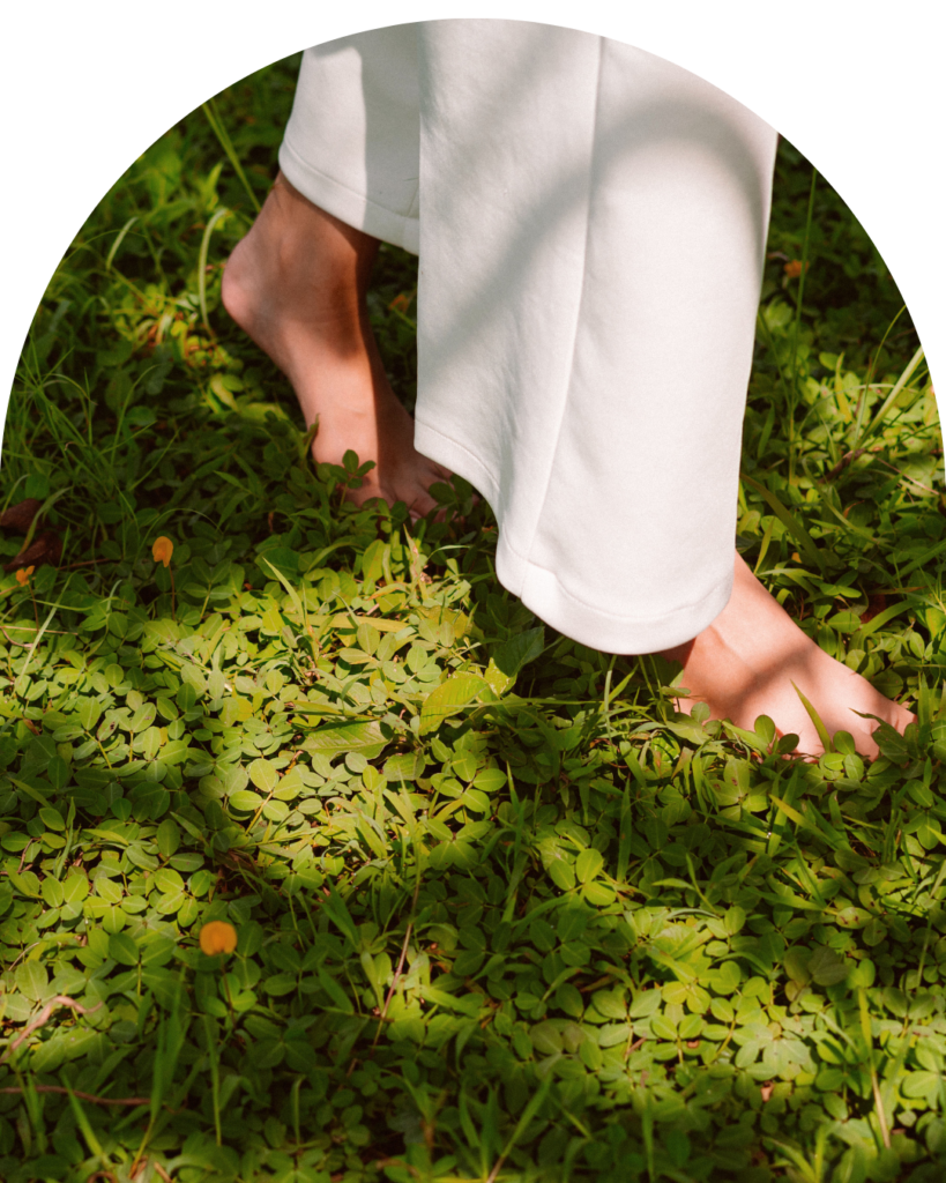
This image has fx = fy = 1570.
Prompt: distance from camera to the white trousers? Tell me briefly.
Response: The white trousers is at a depth of 109.2 cm.

